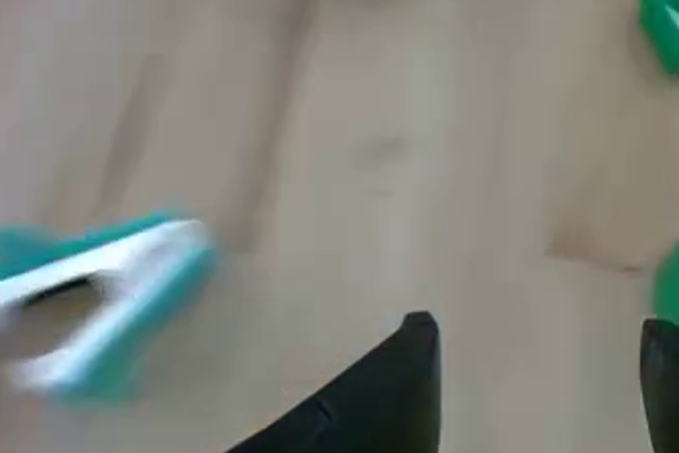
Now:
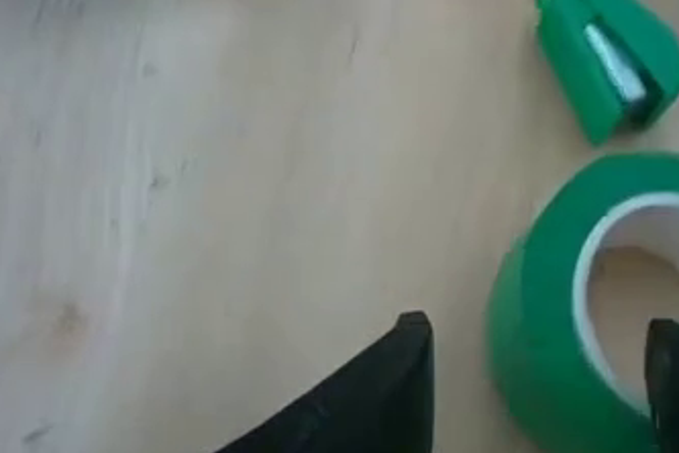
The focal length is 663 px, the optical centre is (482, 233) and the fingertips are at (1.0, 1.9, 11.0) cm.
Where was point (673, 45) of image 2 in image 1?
out of view
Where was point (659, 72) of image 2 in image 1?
out of view
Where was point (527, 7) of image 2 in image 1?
[631, 0]
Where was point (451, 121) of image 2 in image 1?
[588, 66]
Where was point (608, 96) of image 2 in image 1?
out of view
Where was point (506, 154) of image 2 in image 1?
[620, 89]
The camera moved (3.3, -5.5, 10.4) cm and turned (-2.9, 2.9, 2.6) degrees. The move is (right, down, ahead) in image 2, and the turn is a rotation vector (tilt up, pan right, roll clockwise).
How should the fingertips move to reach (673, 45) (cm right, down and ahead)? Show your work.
Same point in image 1: out of view, so can't triangulate
Depth by eye ≈ 15.3 cm
Right of the camera = (x − centre x) × depth ÷ focal length = (673 − 482) × 15.3 ÷ 663 = 4.4 cm
Down from the camera = (y − centre y) × depth ÷ focal length = (45 − 233) × 15.3 ÷ 663 = -4.3 cm
Offset = (right, down, depth) − fingertips = (4.4, -4.3, 15.3) − (1.0, 1.9, 11.0) = (3.4, -6.2, 4.3) cm
Between the fingers? no
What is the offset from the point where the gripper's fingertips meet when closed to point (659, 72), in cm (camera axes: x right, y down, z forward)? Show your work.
Same point in image 1: out of view, so can't triangulate
Depth by eye ≈ 14.9 cm
Right of the camera = (x − centre x) × depth ÷ focal length = (659 − 482) × 14.9 ÷ 663 = 4.0 cm
Down from the camera = (y − centre y) × depth ÷ focal length = (72 − 233) × 14.9 ÷ 663 = -3.6 cm
Offset = (right, down, depth) − fingertips = (4.0, -3.6, 14.9) − (1.0, 1.9, 11.0) = (3.0, -5.5, 3.9) cm
Between the fingers? no
